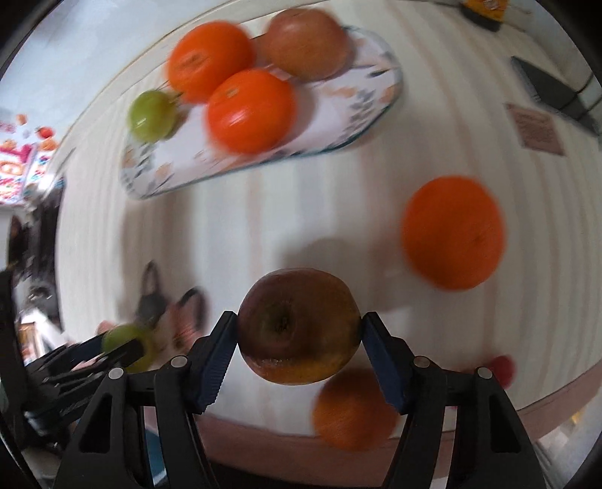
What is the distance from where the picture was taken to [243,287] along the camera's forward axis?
0.17m

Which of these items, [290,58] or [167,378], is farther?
[290,58]

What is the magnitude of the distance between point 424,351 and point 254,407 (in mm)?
142

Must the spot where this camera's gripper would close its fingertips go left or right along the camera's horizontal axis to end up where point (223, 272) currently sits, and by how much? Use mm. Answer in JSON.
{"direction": "left", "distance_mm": 60}

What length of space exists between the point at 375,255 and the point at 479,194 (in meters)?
0.08

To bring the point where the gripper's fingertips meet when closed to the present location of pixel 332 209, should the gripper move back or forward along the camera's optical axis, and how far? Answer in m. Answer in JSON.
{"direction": "forward", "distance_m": 0.023}

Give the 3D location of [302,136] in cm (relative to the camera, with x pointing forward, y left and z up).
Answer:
(14.9, -0.2, 8.4)

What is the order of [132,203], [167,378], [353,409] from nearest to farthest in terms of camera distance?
[167,378]
[353,409]
[132,203]

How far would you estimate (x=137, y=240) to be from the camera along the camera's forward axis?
208 mm

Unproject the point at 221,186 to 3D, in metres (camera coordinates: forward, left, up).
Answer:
(0.177, 0.064, 0.057)

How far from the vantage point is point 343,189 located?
0.494 feet

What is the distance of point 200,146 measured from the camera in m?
0.18

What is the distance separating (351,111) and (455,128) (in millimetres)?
83

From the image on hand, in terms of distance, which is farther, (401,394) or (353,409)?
(353,409)

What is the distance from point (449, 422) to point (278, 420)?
141 millimetres

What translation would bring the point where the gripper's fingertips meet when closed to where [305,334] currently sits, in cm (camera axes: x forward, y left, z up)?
(-3.3, -0.1, 0.2)

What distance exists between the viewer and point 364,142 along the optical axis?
0.15m

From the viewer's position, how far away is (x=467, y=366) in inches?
4.74

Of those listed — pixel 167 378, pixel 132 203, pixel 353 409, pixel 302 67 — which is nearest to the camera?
pixel 167 378

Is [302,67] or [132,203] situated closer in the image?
[302,67]

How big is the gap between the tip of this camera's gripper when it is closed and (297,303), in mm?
32

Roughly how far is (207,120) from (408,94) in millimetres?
152

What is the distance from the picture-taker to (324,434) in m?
0.10

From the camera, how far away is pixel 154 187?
0.579 feet

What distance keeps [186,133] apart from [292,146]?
0.403 ft

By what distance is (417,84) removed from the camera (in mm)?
135

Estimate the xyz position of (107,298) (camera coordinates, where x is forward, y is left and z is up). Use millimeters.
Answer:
(228, 256, -57)
